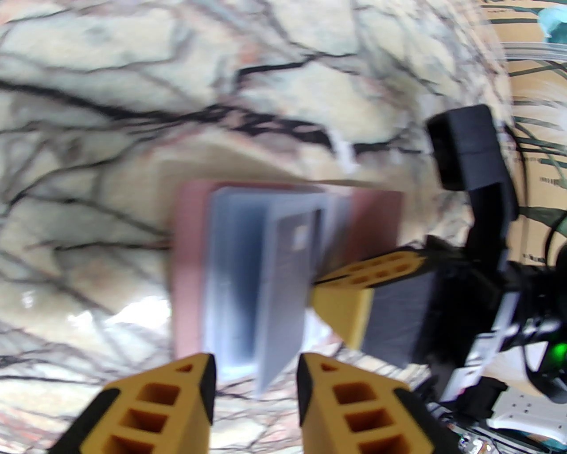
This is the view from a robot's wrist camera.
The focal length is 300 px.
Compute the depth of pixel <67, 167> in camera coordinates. Roughly 96 millimetres.
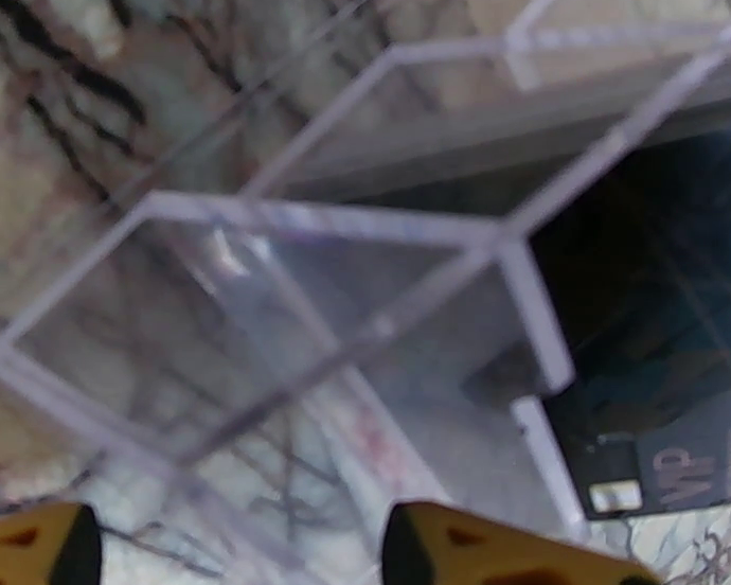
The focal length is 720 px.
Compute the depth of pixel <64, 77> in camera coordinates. Roughly 79 millimetres.
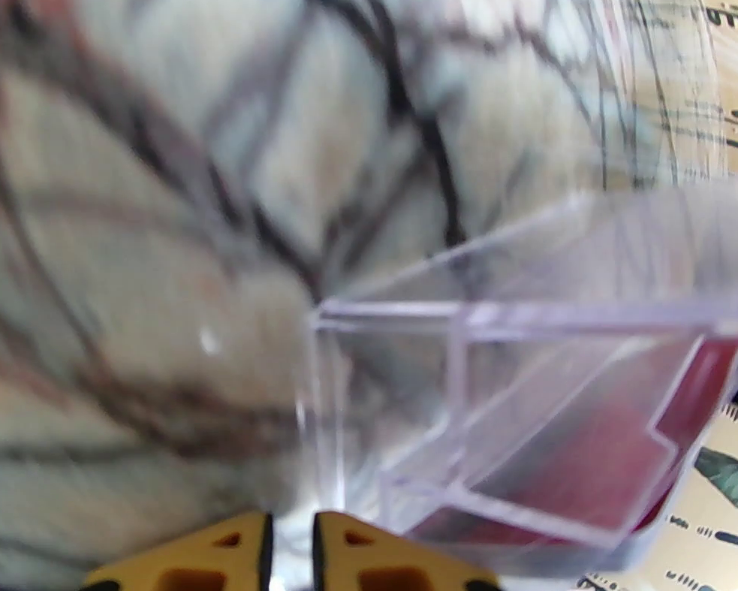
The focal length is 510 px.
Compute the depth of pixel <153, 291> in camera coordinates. Roughly 61 millimetres.
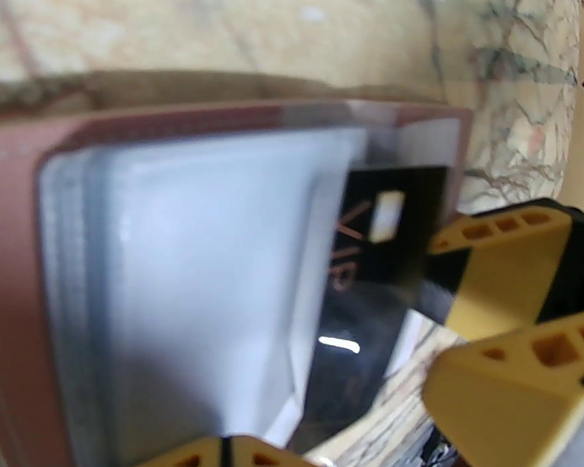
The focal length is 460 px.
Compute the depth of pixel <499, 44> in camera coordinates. Roughly 177 millimetres.
